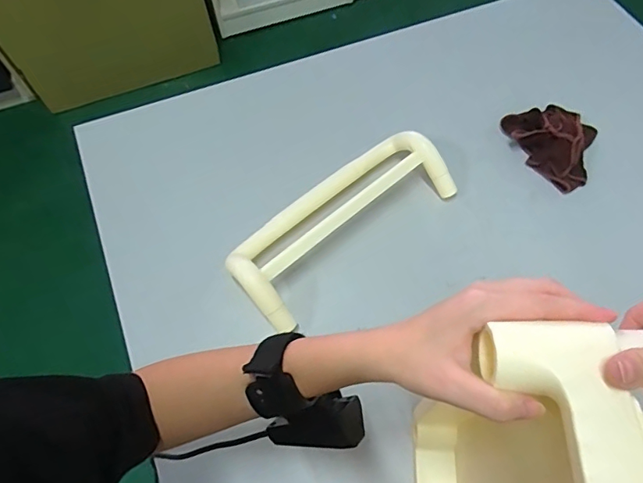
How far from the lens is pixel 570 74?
0.84 metres

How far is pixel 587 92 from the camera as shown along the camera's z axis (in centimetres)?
82.8

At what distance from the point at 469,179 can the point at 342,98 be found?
32.4cm

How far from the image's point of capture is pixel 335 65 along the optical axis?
0.83 metres

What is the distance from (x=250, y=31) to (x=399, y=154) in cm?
158.0

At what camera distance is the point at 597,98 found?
0.81 m

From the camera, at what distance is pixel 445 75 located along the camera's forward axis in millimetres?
877

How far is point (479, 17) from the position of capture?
0.83 m

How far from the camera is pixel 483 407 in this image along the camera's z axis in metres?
0.24

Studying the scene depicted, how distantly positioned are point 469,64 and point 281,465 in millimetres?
751

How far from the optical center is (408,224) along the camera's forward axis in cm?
65.6

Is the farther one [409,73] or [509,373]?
[409,73]

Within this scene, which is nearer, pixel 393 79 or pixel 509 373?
pixel 509 373

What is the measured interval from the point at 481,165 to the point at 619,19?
43.9 centimetres

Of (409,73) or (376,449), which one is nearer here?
(376,449)

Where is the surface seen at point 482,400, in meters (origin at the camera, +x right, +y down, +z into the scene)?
(0.083, 0.082, 0.236)

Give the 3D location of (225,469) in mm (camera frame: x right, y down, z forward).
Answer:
(-106, 253, 532)

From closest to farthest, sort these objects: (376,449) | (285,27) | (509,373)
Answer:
(509,373) < (376,449) < (285,27)

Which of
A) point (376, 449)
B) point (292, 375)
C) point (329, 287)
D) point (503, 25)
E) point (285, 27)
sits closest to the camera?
point (292, 375)

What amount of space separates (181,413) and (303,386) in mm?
103

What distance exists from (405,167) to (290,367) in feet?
1.29

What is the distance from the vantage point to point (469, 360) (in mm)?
256

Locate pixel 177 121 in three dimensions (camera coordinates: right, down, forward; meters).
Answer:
(-0.244, -0.205, 0.821)
